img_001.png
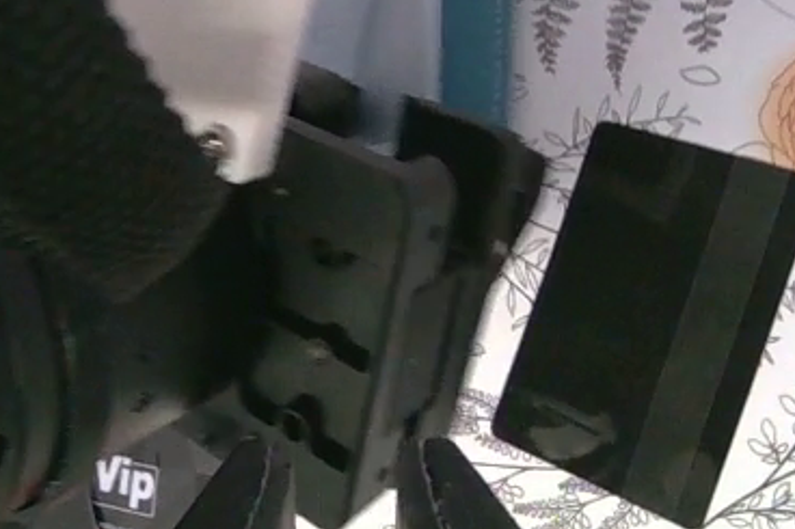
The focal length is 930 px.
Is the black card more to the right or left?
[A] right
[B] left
[A]

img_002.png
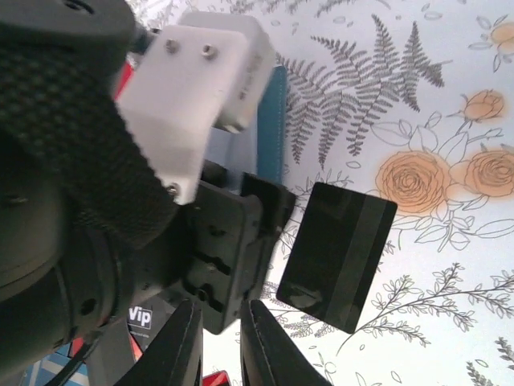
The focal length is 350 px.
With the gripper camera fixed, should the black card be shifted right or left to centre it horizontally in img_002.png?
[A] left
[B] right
[A]

